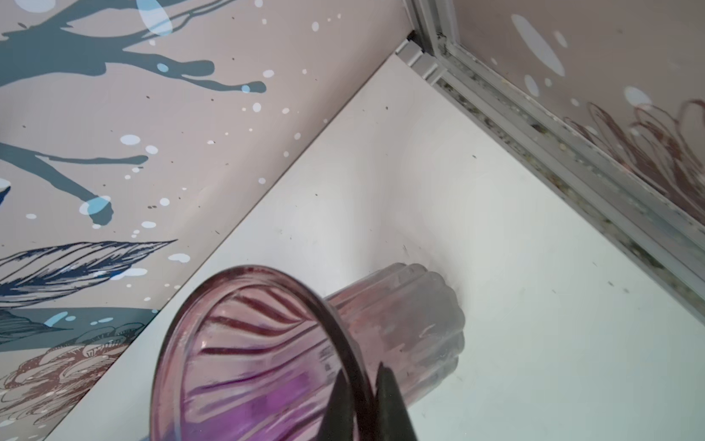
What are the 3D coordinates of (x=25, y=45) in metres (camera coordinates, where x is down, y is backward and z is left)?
(-0.116, -0.213, 0.231)

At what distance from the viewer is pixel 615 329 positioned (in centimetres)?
21.5

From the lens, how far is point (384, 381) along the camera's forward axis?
8.4 centimetres

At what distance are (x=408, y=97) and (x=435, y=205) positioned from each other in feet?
0.42

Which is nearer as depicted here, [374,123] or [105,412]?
[374,123]

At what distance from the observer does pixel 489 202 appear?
27.4 cm

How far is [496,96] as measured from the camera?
1.088 feet

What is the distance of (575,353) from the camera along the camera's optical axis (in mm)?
224

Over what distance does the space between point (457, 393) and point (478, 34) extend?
0.35 metres

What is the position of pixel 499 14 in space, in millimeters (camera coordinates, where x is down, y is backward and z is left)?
(-180, -259, -137)

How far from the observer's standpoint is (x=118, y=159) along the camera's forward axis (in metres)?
0.30

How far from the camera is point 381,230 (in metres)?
0.32

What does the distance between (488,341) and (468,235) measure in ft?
0.30

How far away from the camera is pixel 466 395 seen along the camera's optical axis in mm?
254

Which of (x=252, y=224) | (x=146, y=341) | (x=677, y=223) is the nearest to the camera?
(x=677, y=223)

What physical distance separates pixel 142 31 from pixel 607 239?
411 mm

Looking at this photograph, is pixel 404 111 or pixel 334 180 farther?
pixel 334 180

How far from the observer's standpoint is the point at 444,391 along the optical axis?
0.26 meters

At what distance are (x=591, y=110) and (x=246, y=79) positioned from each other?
332 mm

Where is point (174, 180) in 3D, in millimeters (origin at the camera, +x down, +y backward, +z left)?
(-44, -348, 208)

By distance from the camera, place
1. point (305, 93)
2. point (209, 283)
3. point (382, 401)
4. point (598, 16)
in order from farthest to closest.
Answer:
point (305, 93) → point (598, 16) → point (209, 283) → point (382, 401)

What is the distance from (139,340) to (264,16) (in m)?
0.49

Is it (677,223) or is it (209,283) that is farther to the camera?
(677,223)
